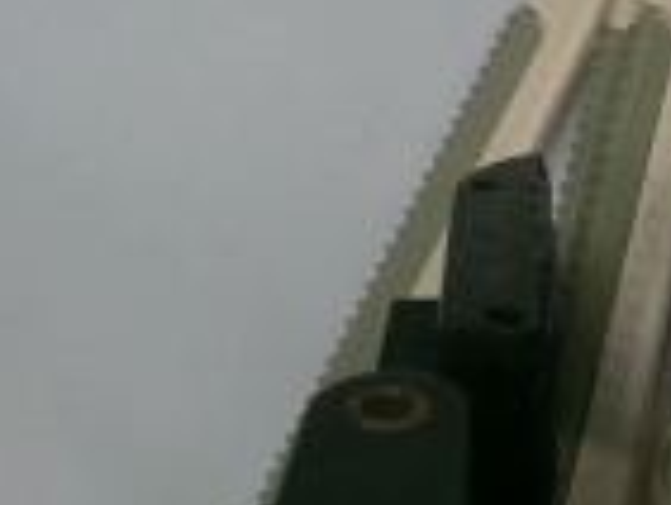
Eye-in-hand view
1. At what distance from the camera does the spot at pixel [264, 454] appear (cm)? Tell me briefly.
Around 13 centimetres.
2. How far off is the spot at pixel [168, 397] from the spot at pixel [202, 192] (cm)? Tell me briefly.
About 3 centimetres, straight-line.
3. Next: depth of the spot at pixel [325, 69] minus depth of the spot at pixel [611, 126]. Use cm. Tell me briefly.
5 centimetres behind.
4. Please verify whether the lens is less than 23 centimetres from the spot at pixel [297, 40].
yes
5. How far off is the spot at pixel [611, 126] from the spot at pixel [325, 69] (cm)? Tell me briefly.
Best guess: 5 centimetres.
6. Give me the depth of the spot at pixel [202, 192]. Use cm. Answer in a sentence.
That's 15 centimetres.
7. What distance is the spot at pixel [92, 35] from the camera at (cm)? Tell me briefly.
16 centimetres from the camera.
